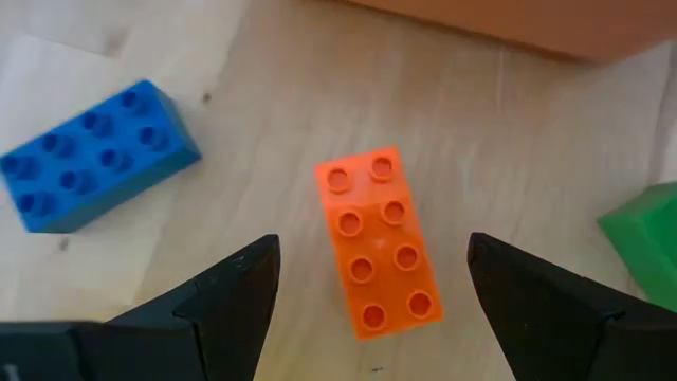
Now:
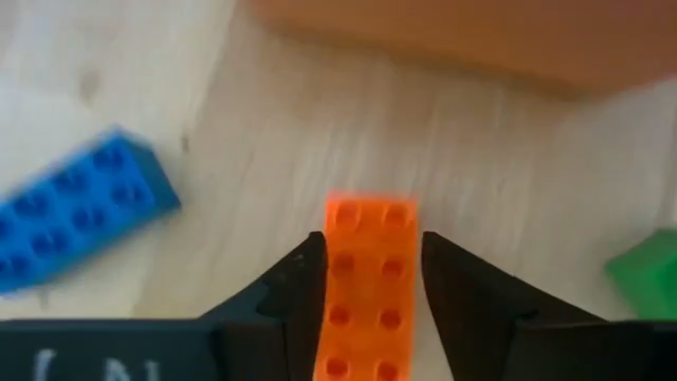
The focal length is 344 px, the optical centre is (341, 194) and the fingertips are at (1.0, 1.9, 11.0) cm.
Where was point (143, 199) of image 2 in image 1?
[167, 147]
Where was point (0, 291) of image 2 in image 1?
[26, 226]
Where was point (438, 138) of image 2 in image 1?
[445, 103]
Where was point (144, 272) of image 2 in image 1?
[163, 221]
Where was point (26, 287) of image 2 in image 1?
[49, 229]
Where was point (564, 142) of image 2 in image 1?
[562, 106]
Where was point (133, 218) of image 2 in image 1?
[158, 162]
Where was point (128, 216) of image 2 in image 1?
[153, 160]
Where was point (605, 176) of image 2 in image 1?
[599, 137]
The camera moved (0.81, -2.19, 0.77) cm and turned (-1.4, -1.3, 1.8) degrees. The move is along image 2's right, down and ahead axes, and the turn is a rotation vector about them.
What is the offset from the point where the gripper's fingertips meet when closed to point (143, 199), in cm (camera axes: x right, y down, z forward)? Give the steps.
Same point in image 1: (167, 147)
Lens distortion: small
Corrected for the turn = (167, 147) rotated by (1.4, 1.3, -1.8) degrees = (175, 144)
Disparity in y = 144 - 199 = -55 px
Pixels from centre = 144 - 194 = -50 px
Depth = (focal length * move down - pixels from centre * move ahead) / disparity = (344 * (-2.19) - (-50) * 0.77) / (-55) = (-753.36 - (-38.5)) / (-55) = -714.86 / (-55) = 13.0 cm
Right of the camera = (x - centre x) * depth / focal length = (143 - 341) * 13.0 / 344 = -7.5 cm
Down from the camera = (y - centre y) * depth / focal length = (199 - 194) * 13.0 / 344 = 0.2 cm
From the fingertips = (right, down, depth) - fingertips = (-7.5, 0.2, 13.0) - (1.0, 1.9, 11.0) = (-8.5, -1.7, 2.0) cm
Is that point where the fingertips would close? no
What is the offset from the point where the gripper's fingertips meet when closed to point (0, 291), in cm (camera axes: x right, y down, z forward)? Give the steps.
Same point in image 1: (26, 226)
Lens distortion: small
Corrected for the turn = (26, 226) rotated by (1.4, 1.3, -1.8) degrees = (42, 227)
Disparity in y = 227 - 291 = -64 px
Pixels from centre = 227 - 194 = 33 px
Depth = (focal length * move down - pixels from centre * move ahead) / disparity = (344 * (-2.19) - 33 * 0.77) / (-64) = (-753.36 - 25.41) / (-64) = -778.77 / (-64) = 12.2 cm
Right of the camera = (x - centre x) * depth / focal length = (0 - 341) * 12.2 / 344 = -12.1 cm
Down from the camera = (y - centre y) * depth / focal length = (291 - 194) * 12.2 / 344 = 3.4 cm
From the fingertips = (right, down, depth) - fingertips = (-12.1, 3.4, 12.2) - (1.0, 1.9, 11.0) = (-13.1, 1.5, 1.2) cm
Is that point where the fingertips would close? no
